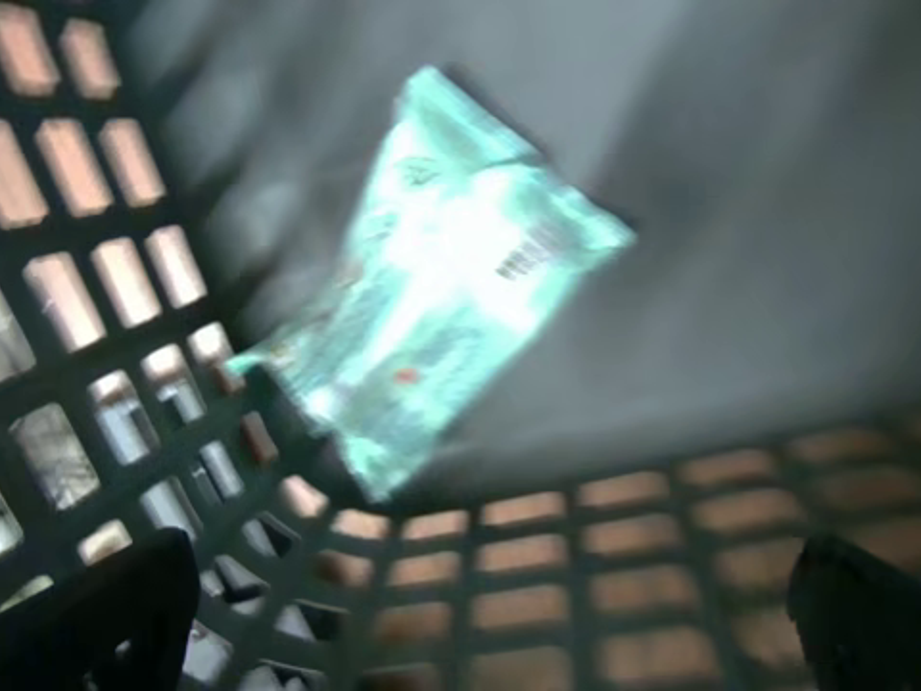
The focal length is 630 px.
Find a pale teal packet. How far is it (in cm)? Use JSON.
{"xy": [478, 240], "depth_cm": 20.1}
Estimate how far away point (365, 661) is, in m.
0.182
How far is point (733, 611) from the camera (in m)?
0.163
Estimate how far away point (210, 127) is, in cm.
21.6
